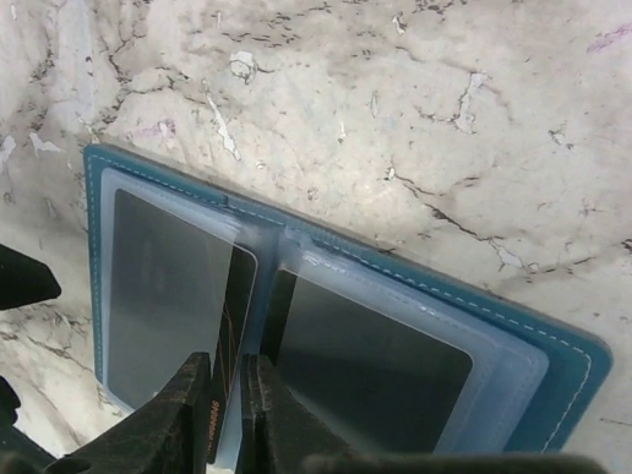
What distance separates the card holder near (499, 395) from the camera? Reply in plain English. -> Around 11.8 centimeters.
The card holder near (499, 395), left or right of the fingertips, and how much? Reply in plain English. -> I'd say 6.2 centimeters right.
